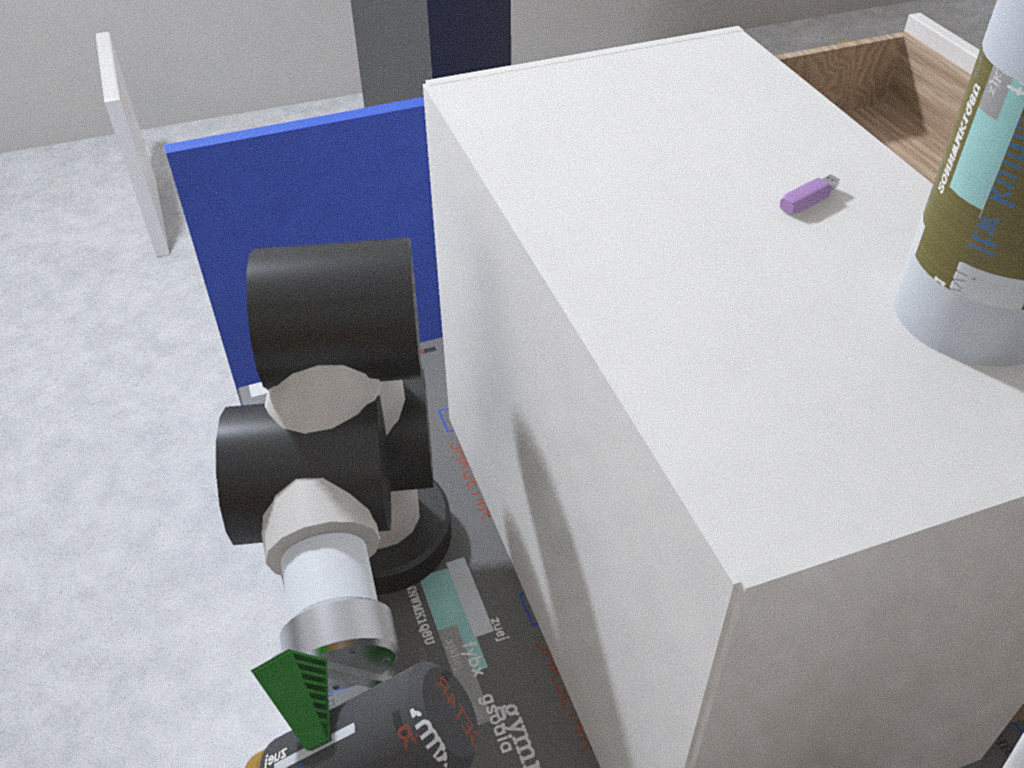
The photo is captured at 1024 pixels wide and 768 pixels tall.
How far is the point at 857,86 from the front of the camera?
88.9 cm

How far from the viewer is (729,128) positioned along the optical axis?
703 mm

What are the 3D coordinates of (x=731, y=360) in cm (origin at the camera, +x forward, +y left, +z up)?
(52.4, -12.1, 1.3)

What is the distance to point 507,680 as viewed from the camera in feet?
2.651

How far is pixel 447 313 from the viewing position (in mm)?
893

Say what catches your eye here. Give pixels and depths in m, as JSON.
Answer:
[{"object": "plug", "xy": [808, 194], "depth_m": 0.620}]

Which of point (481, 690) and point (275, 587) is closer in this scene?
point (481, 690)

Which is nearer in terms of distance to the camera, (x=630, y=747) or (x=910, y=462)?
(x=910, y=462)

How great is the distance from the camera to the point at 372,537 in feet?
2.202

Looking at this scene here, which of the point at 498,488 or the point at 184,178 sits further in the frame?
the point at 184,178

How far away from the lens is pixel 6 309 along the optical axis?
92.99 inches

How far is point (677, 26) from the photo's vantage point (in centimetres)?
336.5

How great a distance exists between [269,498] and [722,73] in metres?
0.482

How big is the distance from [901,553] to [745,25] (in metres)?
3.371

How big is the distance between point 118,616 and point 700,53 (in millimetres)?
1461

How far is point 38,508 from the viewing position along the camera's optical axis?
6.279 ft

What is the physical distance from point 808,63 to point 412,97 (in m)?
1.106

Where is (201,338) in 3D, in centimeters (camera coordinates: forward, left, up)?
(227.8, 74.2, 10.9)
